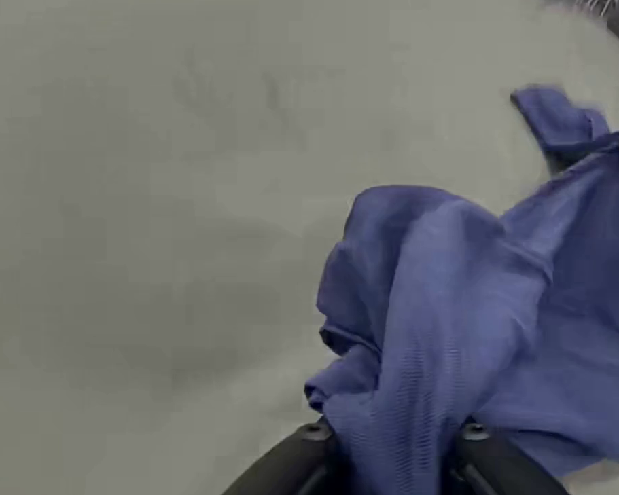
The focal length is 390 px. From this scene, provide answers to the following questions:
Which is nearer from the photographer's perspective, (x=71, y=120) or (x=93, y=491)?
(x=93, y=491)

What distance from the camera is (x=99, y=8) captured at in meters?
0.442

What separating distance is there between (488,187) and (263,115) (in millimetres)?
216

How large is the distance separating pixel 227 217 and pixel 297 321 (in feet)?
0.298

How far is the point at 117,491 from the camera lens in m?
0.167

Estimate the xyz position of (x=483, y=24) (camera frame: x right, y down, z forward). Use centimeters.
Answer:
(30.4, -42.0, 58.6)

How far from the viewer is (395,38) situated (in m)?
0.470

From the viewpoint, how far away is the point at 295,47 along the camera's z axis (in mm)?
417

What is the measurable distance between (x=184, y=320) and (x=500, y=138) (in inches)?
13.98

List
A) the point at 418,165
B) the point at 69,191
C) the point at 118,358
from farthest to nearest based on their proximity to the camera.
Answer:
the point at 418,165 → the point at 69,191 → the point at 118,358

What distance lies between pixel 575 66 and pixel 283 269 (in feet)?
2.352

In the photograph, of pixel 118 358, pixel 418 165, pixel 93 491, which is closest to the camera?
pixel 93 491

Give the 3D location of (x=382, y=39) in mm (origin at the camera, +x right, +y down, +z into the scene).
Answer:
(88, -281, 464)

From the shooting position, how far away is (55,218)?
10.03 inches

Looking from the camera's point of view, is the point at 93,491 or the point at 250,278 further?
the point at 250,278

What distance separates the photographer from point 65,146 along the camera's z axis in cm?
29.3

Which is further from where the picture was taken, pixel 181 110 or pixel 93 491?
pixel 181 110

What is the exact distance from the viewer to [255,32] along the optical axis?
42.7cm

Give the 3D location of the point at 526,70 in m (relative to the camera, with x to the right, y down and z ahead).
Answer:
(0.329, -0.281, 0.495)

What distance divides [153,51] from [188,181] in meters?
0.213

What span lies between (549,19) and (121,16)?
3.146ft

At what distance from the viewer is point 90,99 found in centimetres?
32.9

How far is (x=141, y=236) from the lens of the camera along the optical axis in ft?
0.839
